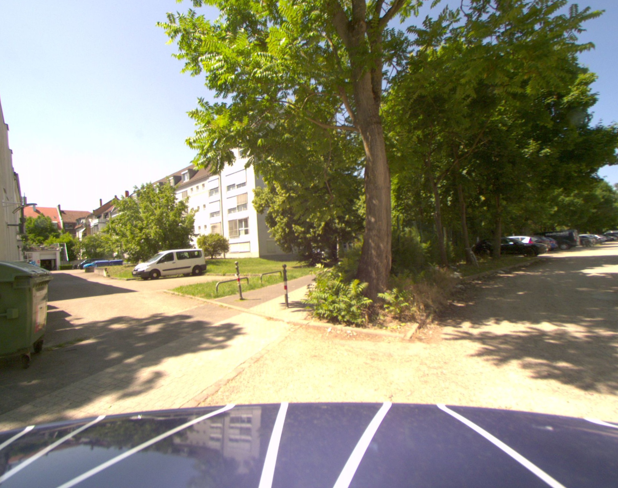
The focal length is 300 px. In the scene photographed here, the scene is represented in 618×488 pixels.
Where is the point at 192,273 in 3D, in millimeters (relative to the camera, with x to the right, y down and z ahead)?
(-8279, 2082, 20660)

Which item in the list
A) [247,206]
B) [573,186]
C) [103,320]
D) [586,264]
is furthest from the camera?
[247,206]

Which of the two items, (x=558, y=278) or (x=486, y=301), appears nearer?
(x=486, y=301)

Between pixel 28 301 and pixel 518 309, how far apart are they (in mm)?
8954

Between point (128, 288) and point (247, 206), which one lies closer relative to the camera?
point (128, 288)

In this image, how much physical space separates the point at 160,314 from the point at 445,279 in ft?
26.4

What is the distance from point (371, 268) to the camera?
18.4 ft

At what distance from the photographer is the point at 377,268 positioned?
556cm

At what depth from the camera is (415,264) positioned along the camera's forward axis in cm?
1008

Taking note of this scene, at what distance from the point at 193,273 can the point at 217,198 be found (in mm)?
23758

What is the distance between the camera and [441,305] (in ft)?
22.7

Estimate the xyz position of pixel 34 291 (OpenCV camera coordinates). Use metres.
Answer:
(-3.90, 0.67, 3.98)

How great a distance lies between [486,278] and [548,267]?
18.2ft

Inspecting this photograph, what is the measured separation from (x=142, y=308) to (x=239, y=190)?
105 feet

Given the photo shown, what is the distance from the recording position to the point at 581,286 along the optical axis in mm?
9482

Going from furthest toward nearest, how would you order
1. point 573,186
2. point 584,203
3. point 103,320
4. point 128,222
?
point 584,203 → point 128,222 → point 573,186 → point 103,320

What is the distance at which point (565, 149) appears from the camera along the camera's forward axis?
14.4m

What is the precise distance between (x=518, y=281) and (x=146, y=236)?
2630 centimetres

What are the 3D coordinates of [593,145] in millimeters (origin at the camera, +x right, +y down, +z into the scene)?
(12697, -4421, 14946)

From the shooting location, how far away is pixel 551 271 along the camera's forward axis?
13.4 metres

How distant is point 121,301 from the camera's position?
994cm

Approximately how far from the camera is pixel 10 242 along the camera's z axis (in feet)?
47.5

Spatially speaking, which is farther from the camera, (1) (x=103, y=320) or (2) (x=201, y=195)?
(2) (x=201, y=195)
